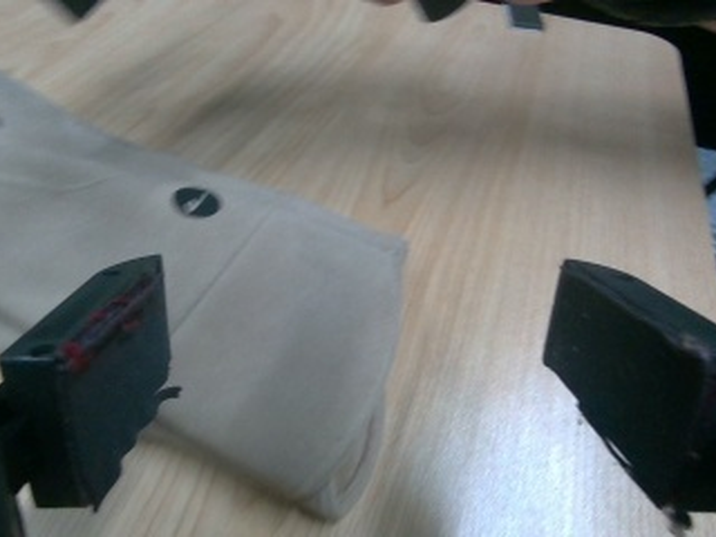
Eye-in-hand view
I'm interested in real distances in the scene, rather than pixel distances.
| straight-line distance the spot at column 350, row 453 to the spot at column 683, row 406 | 8.3 centimeters |
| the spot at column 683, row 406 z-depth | 7.3 centimeters |
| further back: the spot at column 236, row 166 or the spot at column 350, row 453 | the spot at column 236, row 166 |
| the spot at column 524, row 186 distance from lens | 22.0 centimeters |
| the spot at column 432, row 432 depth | 14.1 centimeters |
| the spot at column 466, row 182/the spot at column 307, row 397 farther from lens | the spot at column 466, row 182 |
